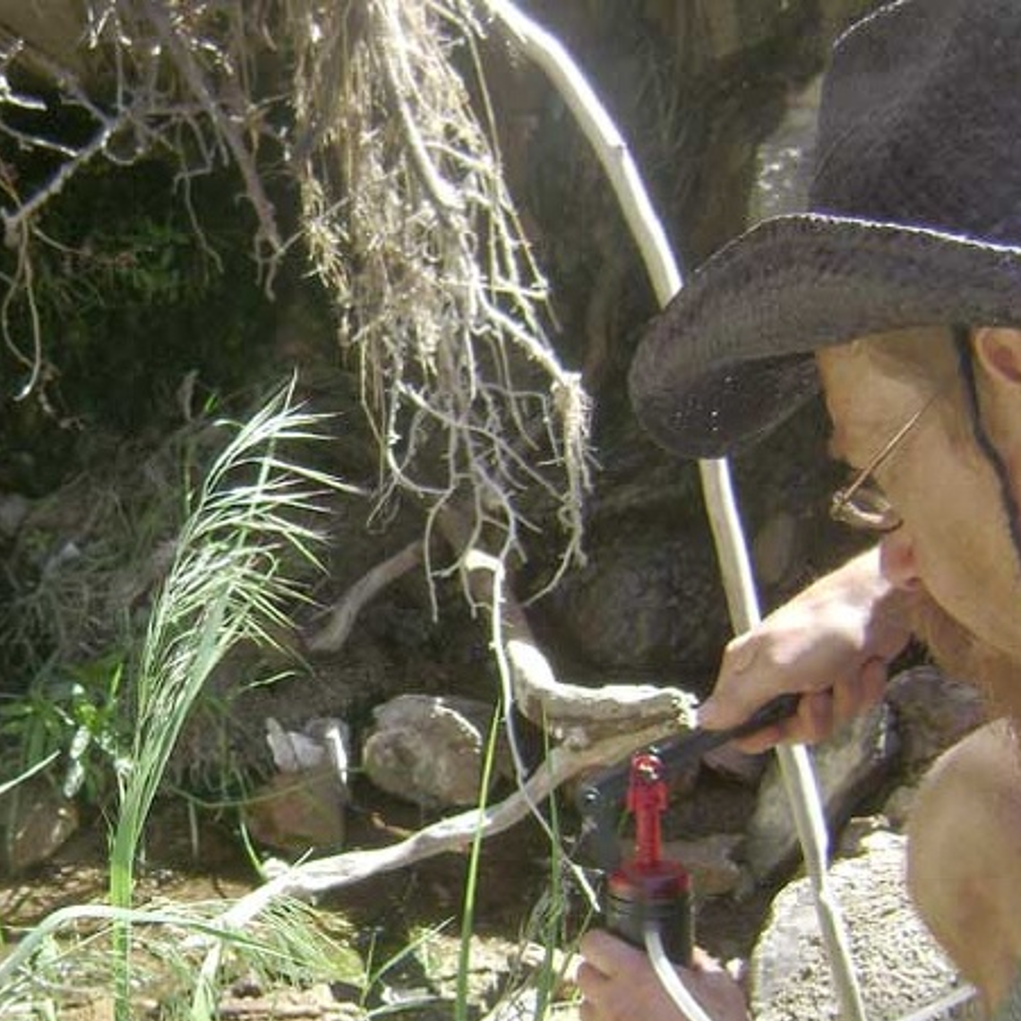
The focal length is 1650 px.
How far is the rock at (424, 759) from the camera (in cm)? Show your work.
Edge pixels: (360, 751), (484, 751)
Real size ≈ 20.1 cm
Apparent size = 484 - 360 = 124 px
Depth = focal length * real size / apparent size = 1650 * 20.1 / 124 = 267.5 cm
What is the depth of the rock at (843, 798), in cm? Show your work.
Edge pixels: (889, 703), (745, 889)
Real size ≈ 35.1 cm
Apparent size = sqrt((889 - 745)^2 + (889 - 703)^2) = 235 px
Depth = focal length * real size / apparent size = 1650 * 35.1 / 235 = 246.4 cm
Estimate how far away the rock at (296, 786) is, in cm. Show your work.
Edge pixels: (309, 722), (308, 854)
Real size ≈ 21.4 cm
Apparent size = sqrt((309 - 308)^2 + (854 - 722)^2) = 132 px
Depth = focal length * real size / apparent size = 1650 * 21.4 / 132 = 267.5 cm
